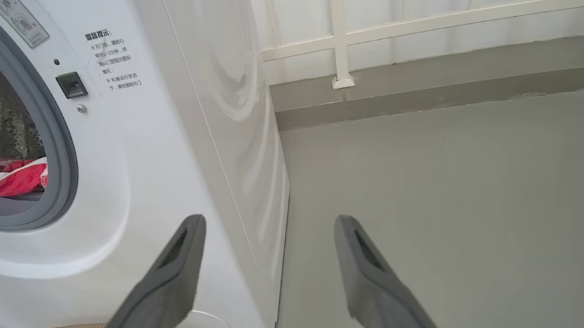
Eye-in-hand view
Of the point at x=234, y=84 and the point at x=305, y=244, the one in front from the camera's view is the point at x=234, y=84.
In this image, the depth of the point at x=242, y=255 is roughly 40.8 centimetres.
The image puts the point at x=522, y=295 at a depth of 52.7 centimetres.
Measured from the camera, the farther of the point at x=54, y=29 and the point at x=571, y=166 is the point at x=571, y=166.
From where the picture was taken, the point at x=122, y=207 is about 35.0 centimetres away.
